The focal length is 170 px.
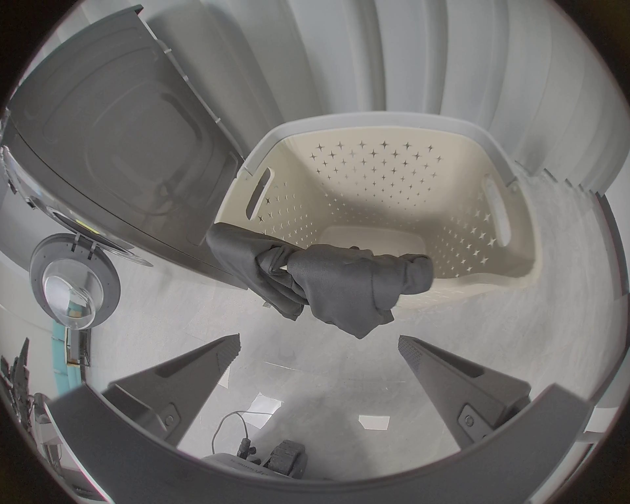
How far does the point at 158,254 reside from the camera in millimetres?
265

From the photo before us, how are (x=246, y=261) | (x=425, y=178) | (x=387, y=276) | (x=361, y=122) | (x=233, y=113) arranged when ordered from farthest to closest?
(x=233, y=113) → (x=425, y=178) → (x=361, y=122) → (x=246, y=261) → (x=387, y=276)

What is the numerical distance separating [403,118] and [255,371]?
72.1 centimetres

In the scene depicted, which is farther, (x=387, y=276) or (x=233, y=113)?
(x=233, y=113)

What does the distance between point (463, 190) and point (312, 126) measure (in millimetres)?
301

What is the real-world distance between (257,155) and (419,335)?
54.8cm

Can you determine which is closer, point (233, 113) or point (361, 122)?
point (361, 122)

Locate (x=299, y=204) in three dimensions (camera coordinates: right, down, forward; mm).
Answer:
(-39, -112, 400)

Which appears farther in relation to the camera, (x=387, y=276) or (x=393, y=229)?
(x=393, y=229)

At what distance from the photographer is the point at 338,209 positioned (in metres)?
0.480

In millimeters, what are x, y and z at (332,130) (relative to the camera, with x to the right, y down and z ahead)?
(30, -216, 267)

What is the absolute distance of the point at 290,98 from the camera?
0.396m

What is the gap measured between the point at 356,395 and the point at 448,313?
0.324m

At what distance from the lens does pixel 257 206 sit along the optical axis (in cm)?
29.0

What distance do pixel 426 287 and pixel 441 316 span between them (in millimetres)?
350

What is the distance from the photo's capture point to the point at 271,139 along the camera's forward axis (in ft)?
0.925

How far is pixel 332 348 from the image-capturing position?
0.421 metres

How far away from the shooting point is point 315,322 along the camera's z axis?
0.463 m

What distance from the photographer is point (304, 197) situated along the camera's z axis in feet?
1.343

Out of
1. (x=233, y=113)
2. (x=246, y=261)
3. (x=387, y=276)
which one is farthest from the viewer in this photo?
(x=233, y=113)

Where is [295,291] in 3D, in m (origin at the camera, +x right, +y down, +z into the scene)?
(-0.026, 0.053, 0.217)

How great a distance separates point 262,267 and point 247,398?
21.18 inches

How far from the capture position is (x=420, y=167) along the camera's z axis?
0.275 metres
